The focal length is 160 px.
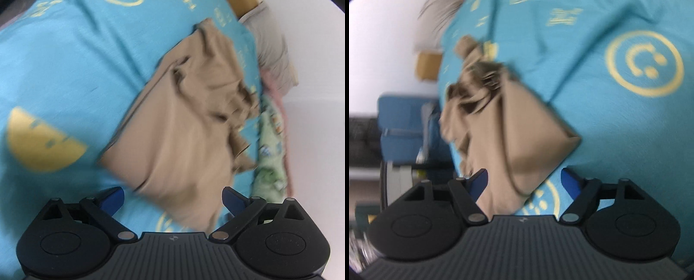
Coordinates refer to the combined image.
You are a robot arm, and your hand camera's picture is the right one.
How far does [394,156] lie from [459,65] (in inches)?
54.51

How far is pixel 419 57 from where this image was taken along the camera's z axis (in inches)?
33.70

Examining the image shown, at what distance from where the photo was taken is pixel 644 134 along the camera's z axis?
10.6 centimetres

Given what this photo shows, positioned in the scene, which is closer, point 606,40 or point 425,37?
point 606,40

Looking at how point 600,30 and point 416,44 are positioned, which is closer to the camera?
point 600,30

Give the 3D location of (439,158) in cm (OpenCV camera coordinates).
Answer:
(-65.4, 18.4, 110.8)

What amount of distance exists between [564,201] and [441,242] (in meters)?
0.149

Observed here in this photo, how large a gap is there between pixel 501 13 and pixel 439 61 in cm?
76.4

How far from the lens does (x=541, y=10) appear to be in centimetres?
21.9

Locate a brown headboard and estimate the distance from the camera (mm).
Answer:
(428,65), 872 mm

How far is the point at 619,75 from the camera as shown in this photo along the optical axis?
12.3 cm

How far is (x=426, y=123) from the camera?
3.277 feet

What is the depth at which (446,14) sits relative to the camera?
64.5cm

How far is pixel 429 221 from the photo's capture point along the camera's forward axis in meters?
0.048

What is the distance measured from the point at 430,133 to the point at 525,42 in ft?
3.225

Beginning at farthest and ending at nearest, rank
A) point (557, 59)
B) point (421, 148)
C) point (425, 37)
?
point (421, 148) > point (425, 37) > point (557, 59)

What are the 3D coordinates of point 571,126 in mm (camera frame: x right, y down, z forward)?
(49, -9, 164)

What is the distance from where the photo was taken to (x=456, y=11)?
652 millimetres
